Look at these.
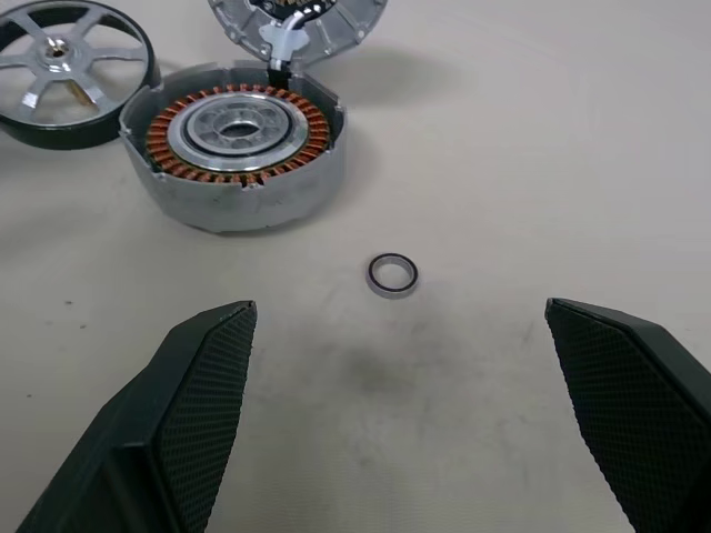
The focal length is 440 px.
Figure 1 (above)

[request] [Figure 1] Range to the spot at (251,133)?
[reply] ~0.186 m
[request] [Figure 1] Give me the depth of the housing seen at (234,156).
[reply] ~0.177 m
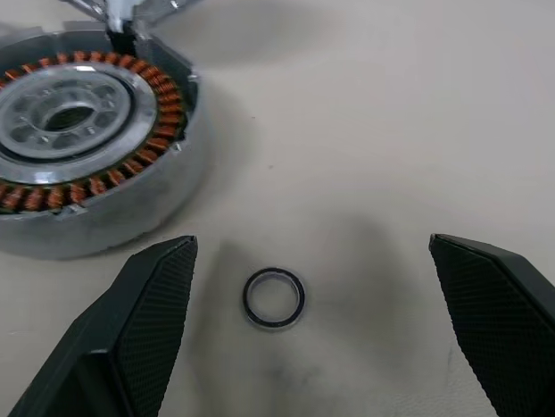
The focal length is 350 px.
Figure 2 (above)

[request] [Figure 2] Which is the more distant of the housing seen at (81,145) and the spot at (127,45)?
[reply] the spot at (127,45)
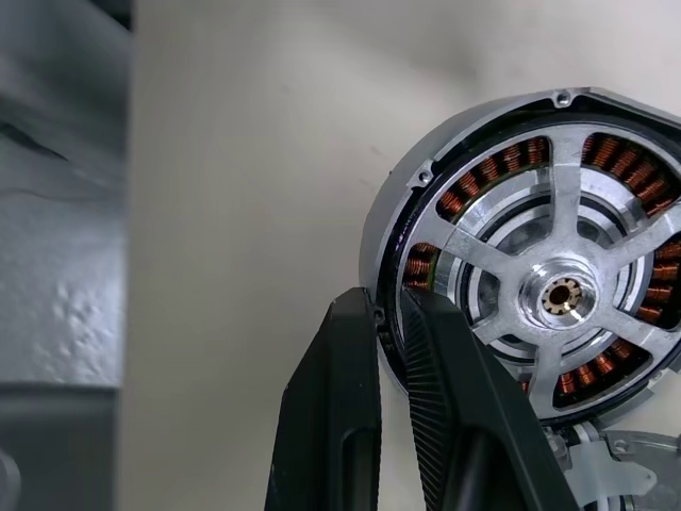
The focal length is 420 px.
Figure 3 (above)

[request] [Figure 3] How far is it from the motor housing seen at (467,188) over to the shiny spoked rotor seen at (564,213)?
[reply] ~0.021 m
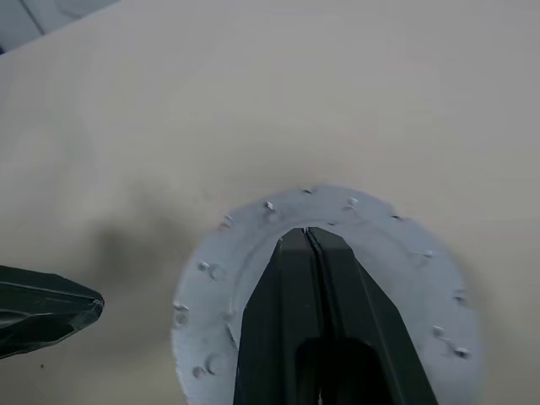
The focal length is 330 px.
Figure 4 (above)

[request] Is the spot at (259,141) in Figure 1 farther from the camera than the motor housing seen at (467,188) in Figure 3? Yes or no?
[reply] yes
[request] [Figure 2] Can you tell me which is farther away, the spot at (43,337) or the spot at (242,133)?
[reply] the spot at (242,133)
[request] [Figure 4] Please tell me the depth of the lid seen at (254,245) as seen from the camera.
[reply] ~0.105 m
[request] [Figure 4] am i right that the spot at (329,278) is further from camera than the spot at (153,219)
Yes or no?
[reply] no
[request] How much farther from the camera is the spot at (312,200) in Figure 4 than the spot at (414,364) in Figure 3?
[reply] 0.038 m
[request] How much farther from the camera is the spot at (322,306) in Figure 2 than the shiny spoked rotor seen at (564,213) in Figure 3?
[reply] 0.022 m
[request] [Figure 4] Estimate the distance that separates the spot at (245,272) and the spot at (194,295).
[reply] ~0.016 m
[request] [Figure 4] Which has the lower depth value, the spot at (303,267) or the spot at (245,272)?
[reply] the spot at (303,267)
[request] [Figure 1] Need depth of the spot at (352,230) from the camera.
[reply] ~0.185 m
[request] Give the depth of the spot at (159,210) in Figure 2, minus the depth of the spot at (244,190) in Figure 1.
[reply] -0.045 m
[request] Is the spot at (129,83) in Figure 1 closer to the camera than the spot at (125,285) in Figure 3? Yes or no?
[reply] no
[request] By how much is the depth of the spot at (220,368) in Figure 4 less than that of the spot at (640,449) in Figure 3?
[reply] 0.024 m
